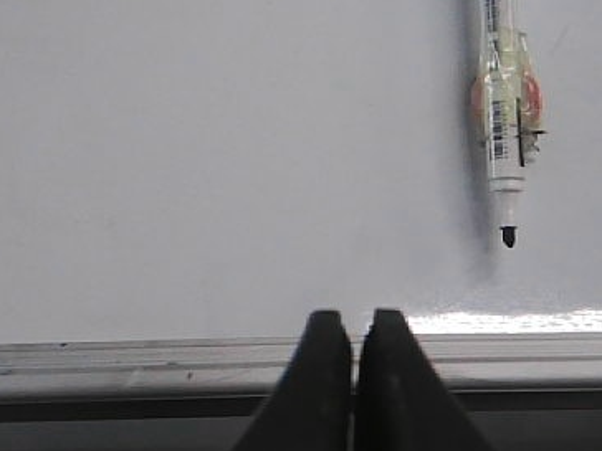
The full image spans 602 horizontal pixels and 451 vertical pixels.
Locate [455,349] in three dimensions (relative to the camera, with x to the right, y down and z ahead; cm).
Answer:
(6.0, 4.8, 32.0)

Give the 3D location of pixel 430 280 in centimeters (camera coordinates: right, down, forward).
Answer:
(5.2, 2.2, 32.5)

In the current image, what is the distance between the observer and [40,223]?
33.1cm

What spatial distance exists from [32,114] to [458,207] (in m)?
0.18

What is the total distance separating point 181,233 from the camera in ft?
1.08

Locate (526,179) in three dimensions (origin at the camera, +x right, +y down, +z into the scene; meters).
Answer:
(0.093, -0.019, 0.330)

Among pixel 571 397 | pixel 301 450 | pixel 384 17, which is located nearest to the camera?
pixel 301 450

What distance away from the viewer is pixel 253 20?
34.2 cm

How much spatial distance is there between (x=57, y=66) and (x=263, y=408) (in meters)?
0.28

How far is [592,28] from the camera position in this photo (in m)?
0.34

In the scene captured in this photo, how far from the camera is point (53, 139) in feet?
1.10

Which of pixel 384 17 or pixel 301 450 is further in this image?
pixel 384 17

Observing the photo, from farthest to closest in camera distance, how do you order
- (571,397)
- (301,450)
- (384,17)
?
(384,17), (571,397), (301,450)

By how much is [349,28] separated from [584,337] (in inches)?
6.22

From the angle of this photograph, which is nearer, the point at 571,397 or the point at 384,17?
the point at 571,397

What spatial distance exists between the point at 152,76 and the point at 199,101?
0.072 ft

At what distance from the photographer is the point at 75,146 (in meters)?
0.34

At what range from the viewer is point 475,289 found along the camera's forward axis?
32.4 cm

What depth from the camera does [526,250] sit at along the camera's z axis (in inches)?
12.84

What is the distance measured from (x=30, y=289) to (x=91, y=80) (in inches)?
3.41

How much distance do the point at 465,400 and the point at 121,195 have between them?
15.7 cm

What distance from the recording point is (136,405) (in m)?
0.32

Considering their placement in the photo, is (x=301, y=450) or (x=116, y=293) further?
(x=116, y=293)
